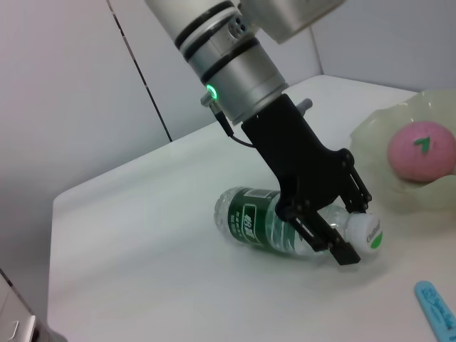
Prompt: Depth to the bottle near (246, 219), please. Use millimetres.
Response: Approximately 428 mm.

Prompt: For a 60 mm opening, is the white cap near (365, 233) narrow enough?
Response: Yes

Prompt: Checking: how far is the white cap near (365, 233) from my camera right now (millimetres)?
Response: 363 mm, roughly.

